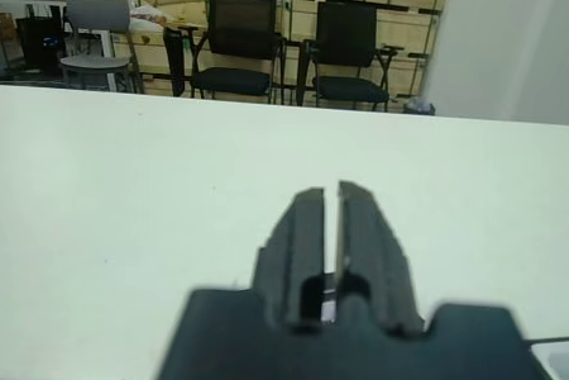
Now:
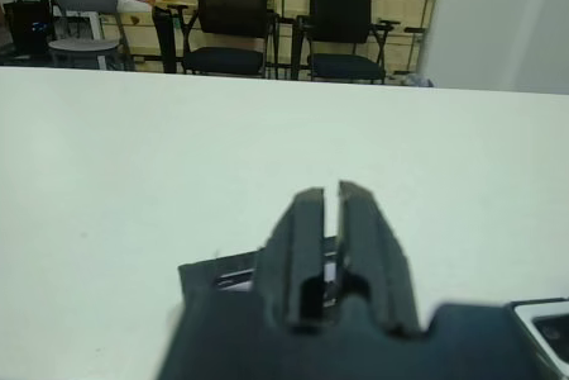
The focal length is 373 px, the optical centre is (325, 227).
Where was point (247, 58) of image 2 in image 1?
[254, 79]
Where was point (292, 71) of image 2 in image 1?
[298, 92]
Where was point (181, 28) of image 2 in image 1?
[190, 48]
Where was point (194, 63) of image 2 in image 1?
[201, 82]
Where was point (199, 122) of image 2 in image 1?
[213, 147]
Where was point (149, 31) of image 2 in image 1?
[159, 50]
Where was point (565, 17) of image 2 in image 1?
[565, 45]
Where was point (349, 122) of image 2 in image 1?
[359, 149]
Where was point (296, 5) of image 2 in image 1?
[303, 29]
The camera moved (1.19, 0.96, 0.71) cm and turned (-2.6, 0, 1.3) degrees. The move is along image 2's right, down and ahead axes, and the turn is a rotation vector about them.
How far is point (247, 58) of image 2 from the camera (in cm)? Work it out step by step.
Same point in image 1: (254, 79)
Lens distortion: small
With the camera's turn undone = (254, 79) rotated by (2.6, 0, -1.3) degrees = (249, 61)
Parallax in y = 61 - 58 = 3 px, too small to triangulate
Depth by eye: about 216.5 cm
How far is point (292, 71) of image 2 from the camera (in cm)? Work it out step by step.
Same point in image 1: (298, 92)
Lens distortion: small
With the camera's turn undone = (298, 92) rotated by (2.6, 0, -1.3) degrees = (294, 73)
Parallax in x = 294 - 292 = 2 px, too small to triangulate
Depth by eye: about 240.0 cm
